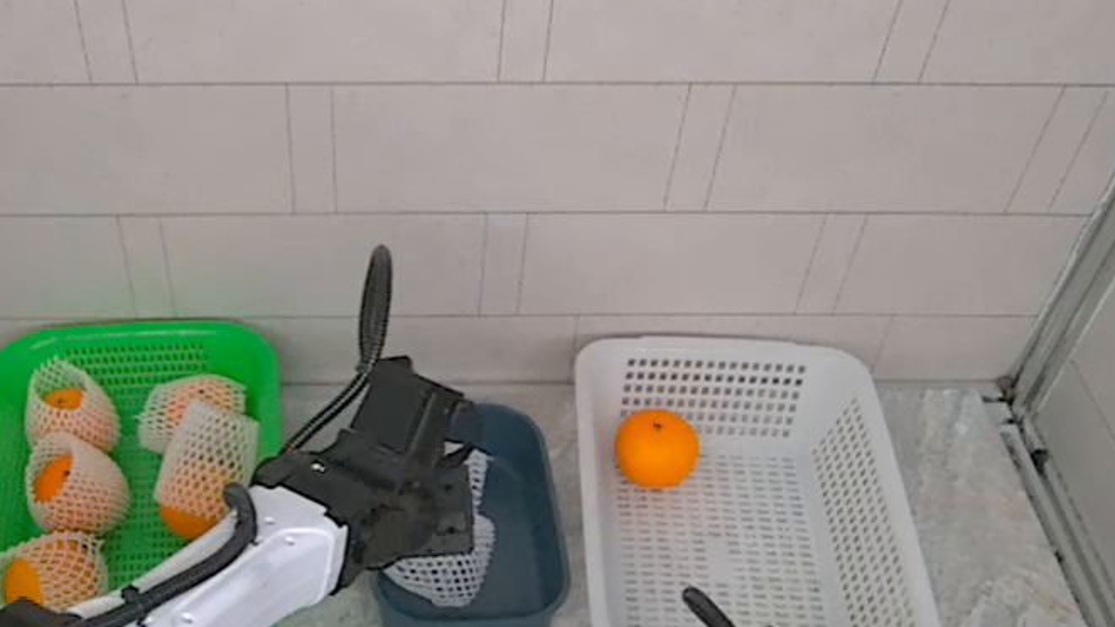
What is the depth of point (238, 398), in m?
1.134
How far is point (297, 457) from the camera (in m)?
0.749
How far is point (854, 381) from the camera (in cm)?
111.4
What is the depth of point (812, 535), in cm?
111.0
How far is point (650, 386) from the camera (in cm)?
114.9
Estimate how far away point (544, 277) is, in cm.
117.8
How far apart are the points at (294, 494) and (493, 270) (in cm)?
52.0
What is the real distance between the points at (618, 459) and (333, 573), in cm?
51.1
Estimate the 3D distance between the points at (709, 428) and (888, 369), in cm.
22.3
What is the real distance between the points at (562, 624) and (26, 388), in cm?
51.9
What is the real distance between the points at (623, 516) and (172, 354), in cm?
44.3
